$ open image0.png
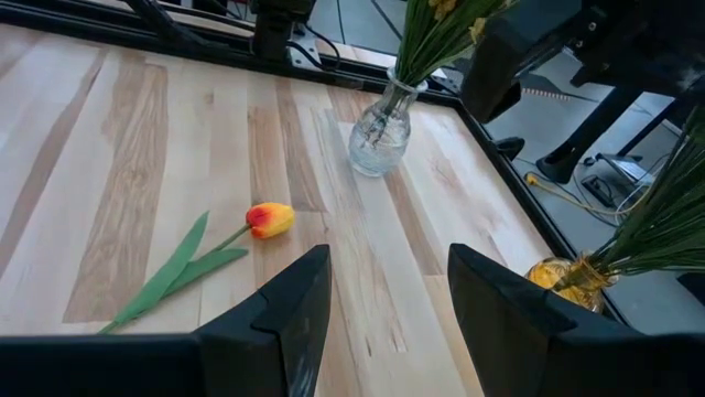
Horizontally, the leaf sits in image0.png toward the left.
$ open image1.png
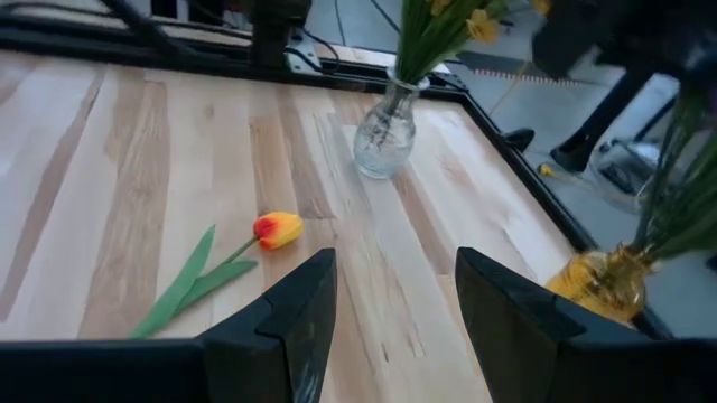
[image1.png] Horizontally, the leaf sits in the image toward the left.
